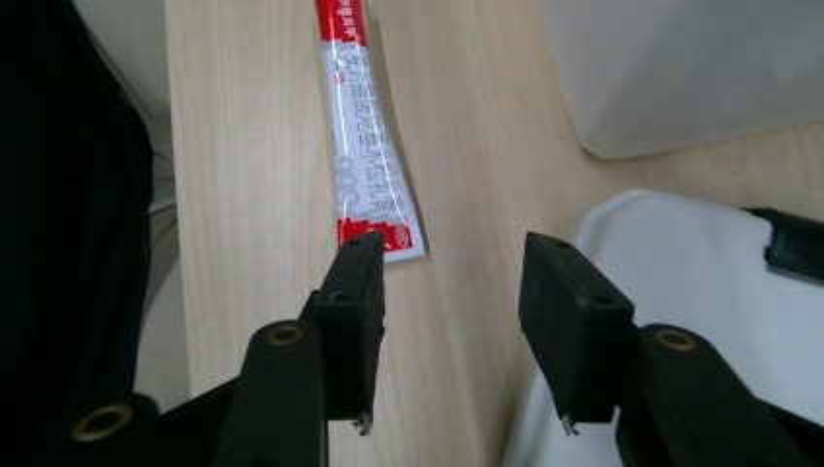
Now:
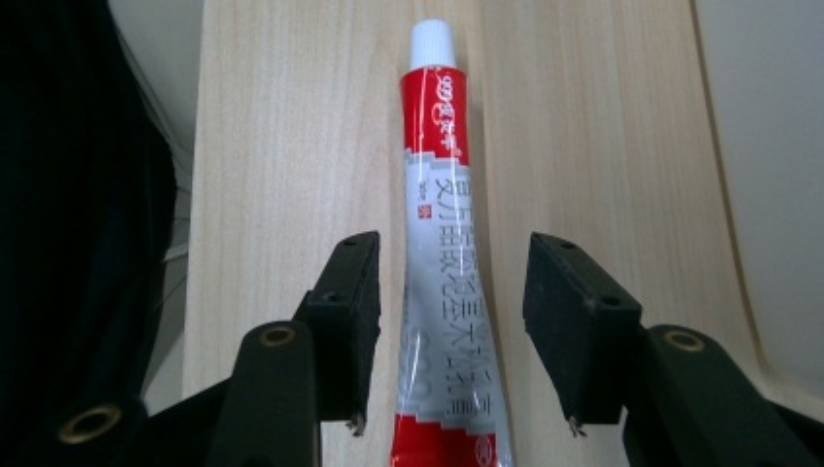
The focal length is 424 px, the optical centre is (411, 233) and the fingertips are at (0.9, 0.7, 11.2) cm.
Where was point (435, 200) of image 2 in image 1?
[345, 70]
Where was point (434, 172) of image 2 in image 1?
[342, 52]
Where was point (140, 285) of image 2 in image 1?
[131, 227]
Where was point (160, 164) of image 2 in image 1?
[136, 132]
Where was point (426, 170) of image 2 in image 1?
[337, 51]
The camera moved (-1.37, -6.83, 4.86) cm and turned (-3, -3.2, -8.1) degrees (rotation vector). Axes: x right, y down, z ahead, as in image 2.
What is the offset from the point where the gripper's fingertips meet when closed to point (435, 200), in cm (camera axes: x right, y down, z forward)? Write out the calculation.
Same point in image 1: (345, 70)
Lens distortion: small
With the camera's turn undone = (345, 70) rotated by (3, 3.2, 8.1) degrees = (393, 39)
Shift in y = 39 - 200 = -161 px
Pixels from centre = 39 - 233 = -194 px
Depth = (focal length * move down - pixels from centre * move ahead) / shift = (424 * (-6.83) - (-194) * 4.86) / (-161) = (-2895.92 - (-942.84)) / (-161) = -1953.08 / (-161) = 12.1 cm
Right of the camera = (x - centre x) * depth / focal length = (435 - 411) * 12.1 / 424 = 0.7 cm
Down from the camera = (y - centre y) * depth / focal length = (200 - 233) * 12.1 / 424 = -0.9 cm
Offset = (right, down, depth) - fingertips = (0.7, -0.9, 12.1) - (0.9, 0.7, 11.2) = (-0.2, -1.6, 0.9) cm
Between the fingers? maybe
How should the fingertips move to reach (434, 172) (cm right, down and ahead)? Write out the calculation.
Same point in image 1: (342, 52)
Lens distortion: small
With the camera's turn undone = (342, 52) rotated by (3, 3.2, 8.1) degrees = (393, 20)
Shift in y = 20 - 172 = -152 px
Pixels from centre = 20 - 233 = -213 px
Depth = (focal length * move down - pixels from centre * move ahead) / shift = (424 * (-6.83) - (-213) * 4.86) / (-152) = (-2895.92 - (-1035.18)) / (-152) = -1860.74 / (-152) = 12.2 cm
Right of the camera = (x - centre x) * depth / focal length = (434 - 411) * 12.2 / 424 = 0.7 cm
Down from the camera = (y - centre y) * depth / focal length = (172 - 233) * 12.2 / 424 = -1.8 cm
Offset = (right, down, depth) - fingertips = (0.7, -1.8, 12.2) - (0.9, 0.7, 11.2) = (-0.2, -2.5, 1.0) cm
Between the fingers? no
